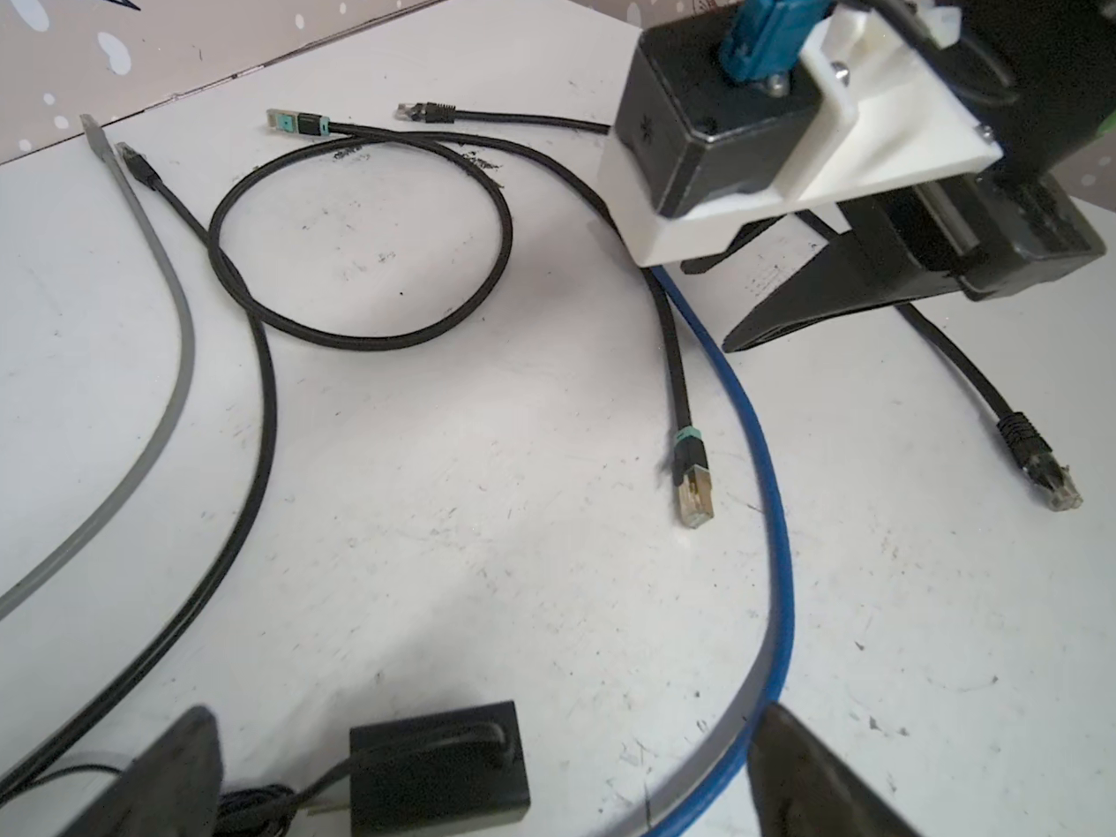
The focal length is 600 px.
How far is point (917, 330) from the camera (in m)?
0.329
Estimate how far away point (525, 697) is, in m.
0.208
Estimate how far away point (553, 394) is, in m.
0.292
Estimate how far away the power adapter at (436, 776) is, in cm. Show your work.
Actual size ≈ 4.7 cm
Edges: (351, 791), (523, 761)
Size in pixels = √((523 - 351)² + (791 - 761)²) = 175 px
Depth = focal length · actual size / size in pixels = 600 · 4.7 / 175 = 16.1 cm
